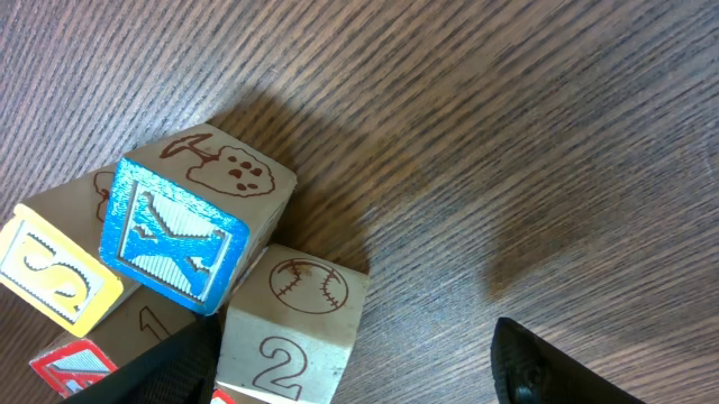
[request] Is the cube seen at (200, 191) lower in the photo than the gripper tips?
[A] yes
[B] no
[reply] B
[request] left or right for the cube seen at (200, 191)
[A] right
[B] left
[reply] B
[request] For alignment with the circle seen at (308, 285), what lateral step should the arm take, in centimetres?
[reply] 1.2 centimetres to the left
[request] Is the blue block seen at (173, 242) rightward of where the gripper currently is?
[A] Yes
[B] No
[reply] B
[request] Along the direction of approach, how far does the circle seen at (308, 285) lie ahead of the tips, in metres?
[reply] 0.006 metres
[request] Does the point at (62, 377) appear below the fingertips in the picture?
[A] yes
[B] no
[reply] A
